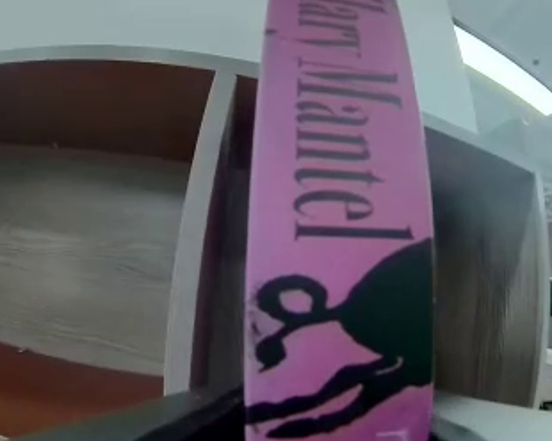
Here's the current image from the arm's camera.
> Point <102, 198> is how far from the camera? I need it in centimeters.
about 24 cm
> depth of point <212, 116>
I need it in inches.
about 5 in
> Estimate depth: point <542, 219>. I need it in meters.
about 0.16 m
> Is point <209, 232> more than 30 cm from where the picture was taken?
nope
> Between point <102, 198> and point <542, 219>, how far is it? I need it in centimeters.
about 39 cm
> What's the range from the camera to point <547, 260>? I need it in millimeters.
about 154 mm
